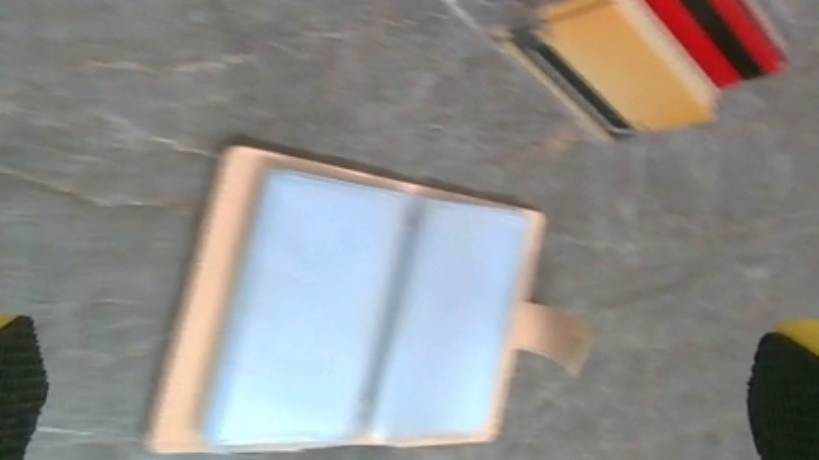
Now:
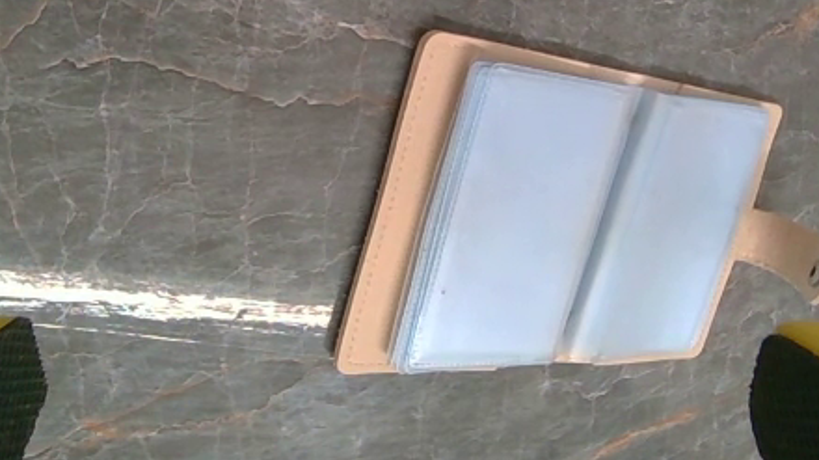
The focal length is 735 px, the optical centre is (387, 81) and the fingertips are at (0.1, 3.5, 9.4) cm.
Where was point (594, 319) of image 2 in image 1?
[390, 401]
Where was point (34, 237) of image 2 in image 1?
out of view
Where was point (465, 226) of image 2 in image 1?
[264, 312]
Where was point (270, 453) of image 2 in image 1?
out of view
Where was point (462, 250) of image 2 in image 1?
[262, 333]
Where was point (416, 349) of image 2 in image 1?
[222, 425]
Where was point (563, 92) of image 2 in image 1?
[346, 196]
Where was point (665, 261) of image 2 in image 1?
[450, 347]
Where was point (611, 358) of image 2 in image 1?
[408, 439]
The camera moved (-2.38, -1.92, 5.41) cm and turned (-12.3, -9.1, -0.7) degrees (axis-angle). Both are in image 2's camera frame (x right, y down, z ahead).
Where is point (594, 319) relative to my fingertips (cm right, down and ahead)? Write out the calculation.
In image 1: (390, 401)
Lens distortion: small
Corrected for the turn = (390, 401) rotated by (12.3, 9.1, 0.7) degrees = (501, 230)
Shift in x = 501 − 594 = -93 px
Pixels from centre = 501 − 387 = 114 px
Depth = (focal length × move right − pixels from centre × move ahead) / shift = (735 × (-2.38) − 114 × 5.41) / (-93) = (-1749.3 − 616.74) / (-93) = -2366.04 / (-93) = 25.4 cm
Right of the camera = (x − centre x) × depth / focal length = (594 − 387) × 25.4 / 735 = 7.2 cm
Down from the camera = (y − centre y) × depth / focal length = (319 − 81) × 25.4 / 735 = 8.2 cm
Offset = (right, down, depth) − fingertips = (7.2, 8.2, 25.4) − (0.1, 3.5, 9.4) = (7.1, 4.7, 16.0) cm
If I closed now, would that point be between the fingertips? no
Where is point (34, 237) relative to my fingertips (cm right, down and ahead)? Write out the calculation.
In image 1: out of view, so can't triangulate
Depth ≈ 17.2 cm
Right of the camera = (x − centre x) × depth / focal length = (34 − 387) × 17.2 / 735 = -8.3 cm
Down from the camera = (y − centre y) × depth / focal length = (237 − 81) × 17.2 / 735 = 3.7 cm
Offset = (right, down, depth) − fingertips = (-8.3, 3.7, 17.2) − (0.1, 3.5, 9.4) = (-8.4, 0.2, 7.8) cm
If I closed now, would that point be between the fingertips? no
